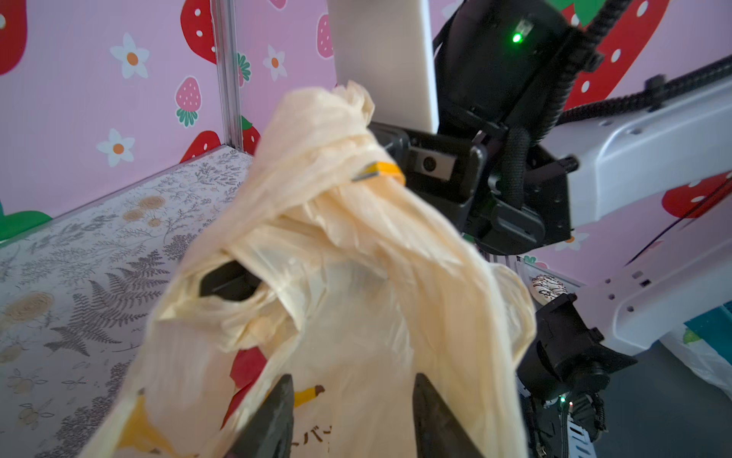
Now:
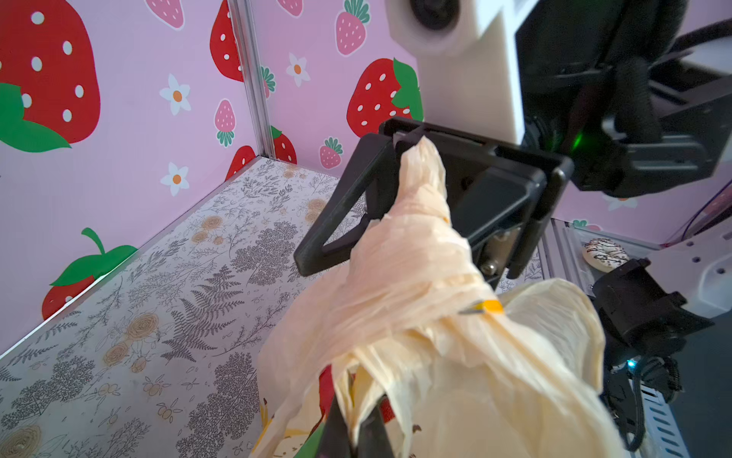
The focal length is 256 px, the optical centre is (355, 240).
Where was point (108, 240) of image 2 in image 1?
[13, 200]
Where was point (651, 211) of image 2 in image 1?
[591, 256]
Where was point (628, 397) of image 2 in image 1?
[556, 434]
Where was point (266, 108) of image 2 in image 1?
[238, 96]
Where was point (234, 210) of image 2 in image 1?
[181, 194]
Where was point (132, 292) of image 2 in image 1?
[27, 265]
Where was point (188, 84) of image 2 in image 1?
[149, 49]
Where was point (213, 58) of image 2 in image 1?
[183, 31]
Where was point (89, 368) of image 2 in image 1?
out of view
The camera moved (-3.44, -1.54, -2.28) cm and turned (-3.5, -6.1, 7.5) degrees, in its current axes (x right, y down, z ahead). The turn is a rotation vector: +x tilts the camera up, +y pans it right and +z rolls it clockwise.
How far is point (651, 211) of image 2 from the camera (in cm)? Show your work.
In image 1: (591, 256)
Lens distortion: small
Without the rotation = (591, 256) rotated by (3.5, 6.1, -7.5) degrees = (647, 205)
Shift in y = 205 − 211 = -6 px, too small to triangulate
Estimated depth ≈ 52.3 cm
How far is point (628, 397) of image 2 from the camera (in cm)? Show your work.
In image 1: (556, 434)
Lens distortion: small, but non-square pixels can throw off triangulation
Estimated depth ≈ 33.7 cm
